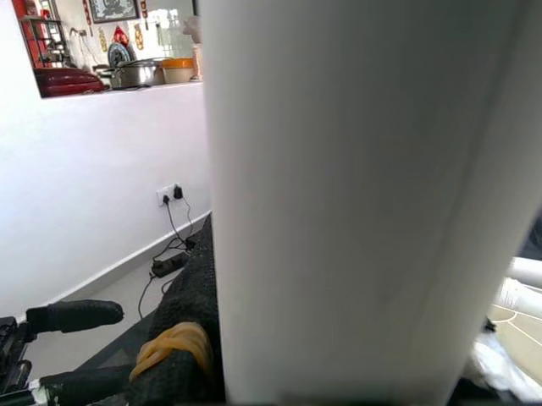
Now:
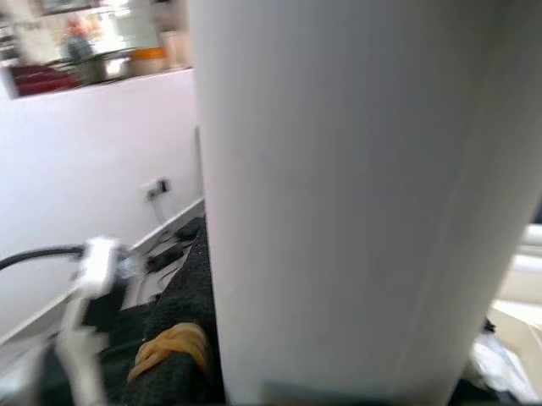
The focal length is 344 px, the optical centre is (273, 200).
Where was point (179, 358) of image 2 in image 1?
on the gripper
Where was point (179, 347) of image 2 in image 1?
on the gripper
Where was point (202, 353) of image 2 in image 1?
on the gripper
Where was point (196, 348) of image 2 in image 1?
on the gripper
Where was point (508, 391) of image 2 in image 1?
on the gripper
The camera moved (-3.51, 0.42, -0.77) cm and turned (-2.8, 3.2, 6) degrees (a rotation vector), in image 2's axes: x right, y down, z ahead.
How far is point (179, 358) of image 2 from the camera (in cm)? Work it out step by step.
Match in image 1: it moves with the camera, so can't triangulate
Estimated depth ~ 5.8 cm
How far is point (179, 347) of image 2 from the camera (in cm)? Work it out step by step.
Match in image 1: it moves with the camera, so can't triangulate
Estimated depth ~ 6.0 cm
